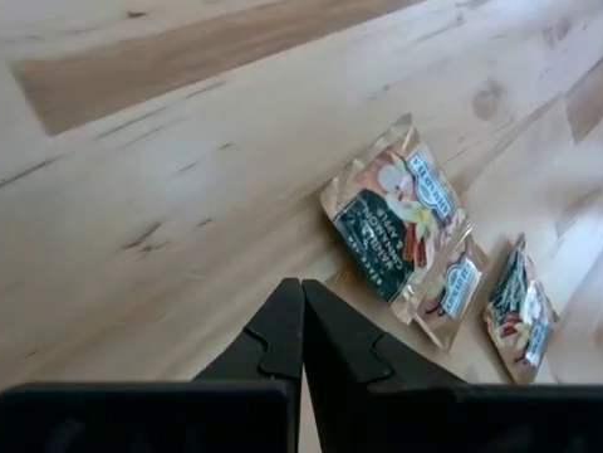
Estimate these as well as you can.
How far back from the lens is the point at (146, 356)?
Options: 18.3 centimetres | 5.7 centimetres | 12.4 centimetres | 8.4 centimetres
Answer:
12.4 centimetres
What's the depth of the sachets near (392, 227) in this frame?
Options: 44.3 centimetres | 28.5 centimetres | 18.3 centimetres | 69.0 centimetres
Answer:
18.3 centimetres
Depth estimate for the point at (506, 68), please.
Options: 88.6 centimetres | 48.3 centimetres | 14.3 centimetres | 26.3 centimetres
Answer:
26.3 centimetres
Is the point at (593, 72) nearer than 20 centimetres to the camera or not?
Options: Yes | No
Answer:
No
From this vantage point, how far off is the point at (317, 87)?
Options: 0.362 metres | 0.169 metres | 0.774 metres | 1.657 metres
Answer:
0.169 metres
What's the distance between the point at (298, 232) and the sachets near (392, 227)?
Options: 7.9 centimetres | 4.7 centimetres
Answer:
4.7 centimetres
